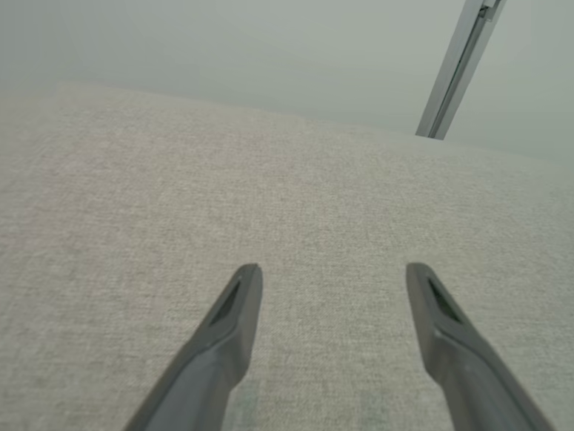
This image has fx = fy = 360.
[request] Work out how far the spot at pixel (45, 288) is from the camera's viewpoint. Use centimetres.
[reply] 16.4 centimetres
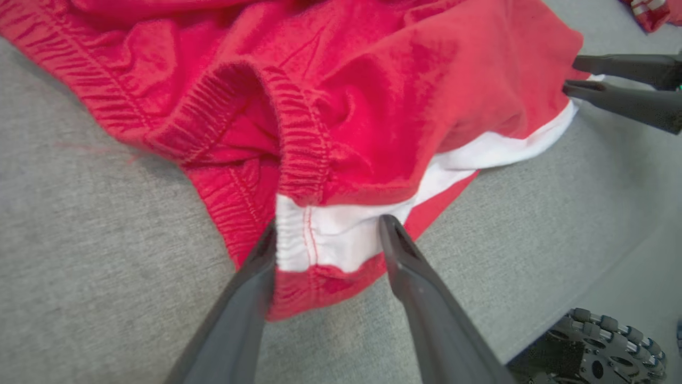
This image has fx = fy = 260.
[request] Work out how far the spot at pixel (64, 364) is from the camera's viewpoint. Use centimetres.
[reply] 8.1 centimetres
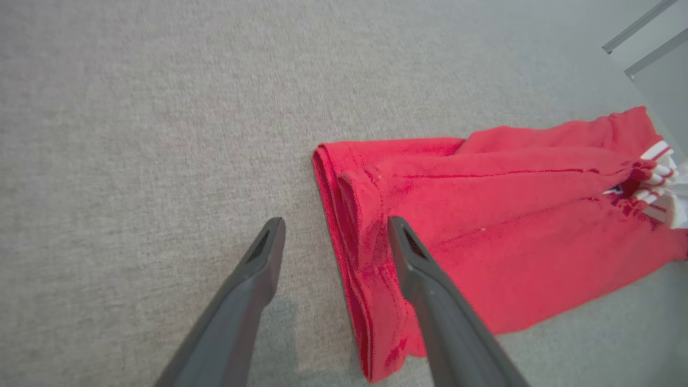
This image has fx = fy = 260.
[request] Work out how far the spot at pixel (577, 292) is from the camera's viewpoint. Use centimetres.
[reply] 16.8 centimetres
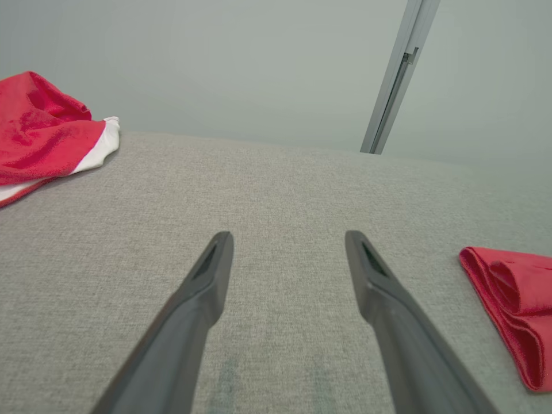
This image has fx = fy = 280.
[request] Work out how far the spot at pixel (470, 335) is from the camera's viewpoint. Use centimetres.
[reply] 17.7 centimetres
